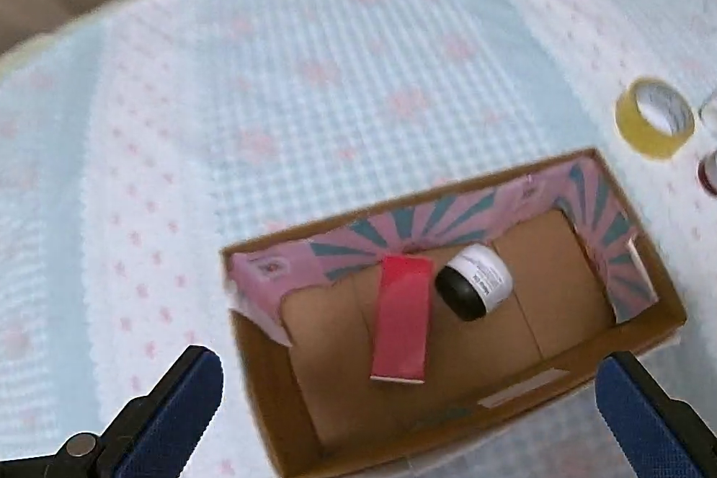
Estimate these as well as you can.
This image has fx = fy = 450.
Suppose you trimmed away the right half of the picture. Would most of the white jar remain? Answer: no
If one sentence says the white jar is not left of centre and another says the white jar is not right of centre, which sentence is wrong, the first or the second? Answer: the second
